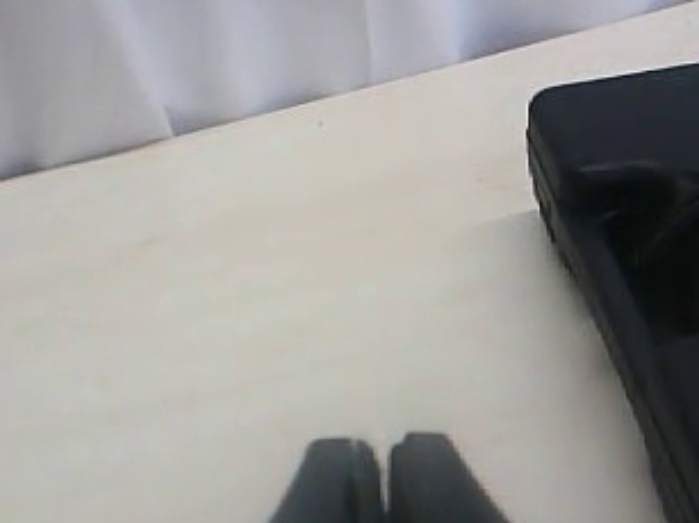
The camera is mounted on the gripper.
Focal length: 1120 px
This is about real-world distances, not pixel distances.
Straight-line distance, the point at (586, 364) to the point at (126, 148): 0.353 m.
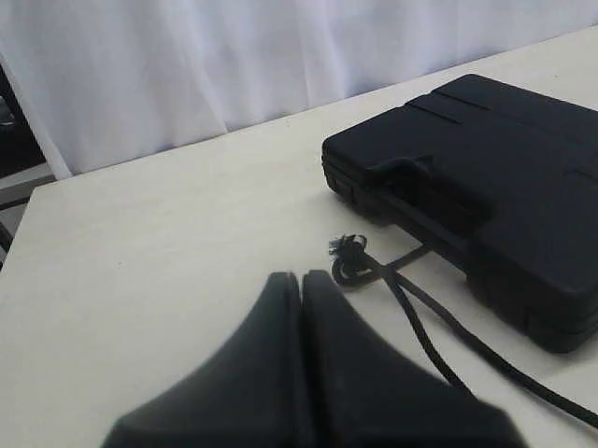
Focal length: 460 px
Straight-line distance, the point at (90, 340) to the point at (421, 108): 0.381 m.
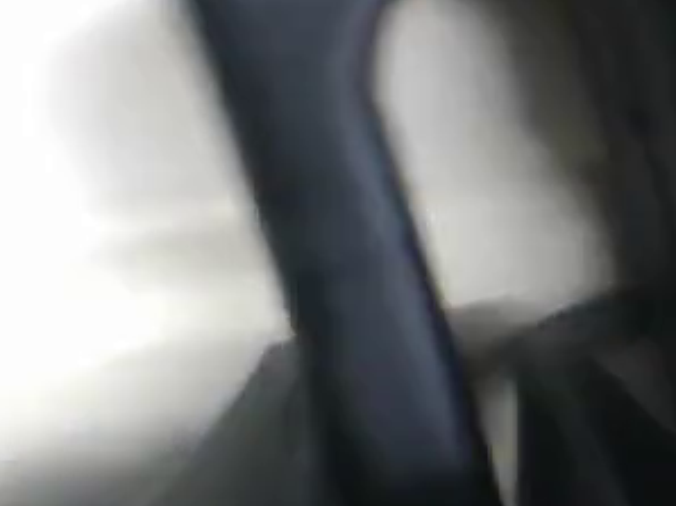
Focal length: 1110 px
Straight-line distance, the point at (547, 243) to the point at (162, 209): 0.046 m.
